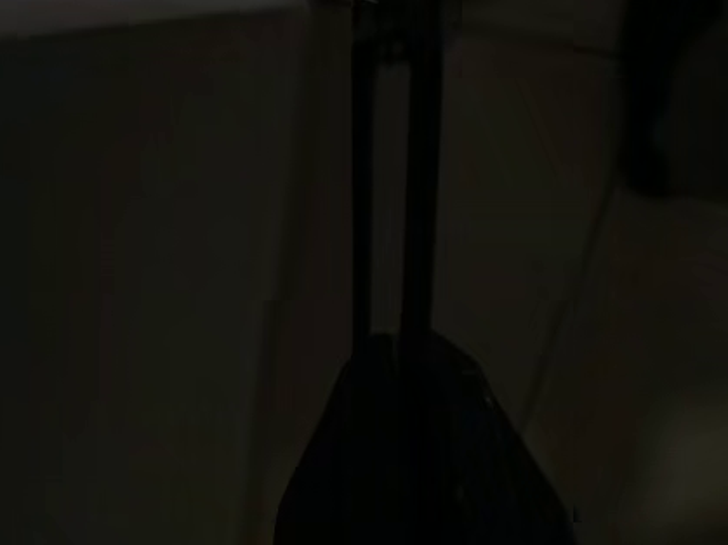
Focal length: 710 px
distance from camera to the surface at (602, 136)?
573 mm

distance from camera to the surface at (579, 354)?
647 mm

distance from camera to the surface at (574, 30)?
548 mm

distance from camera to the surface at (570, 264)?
613 mm

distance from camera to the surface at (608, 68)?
555 mm

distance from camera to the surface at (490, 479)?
77 mm

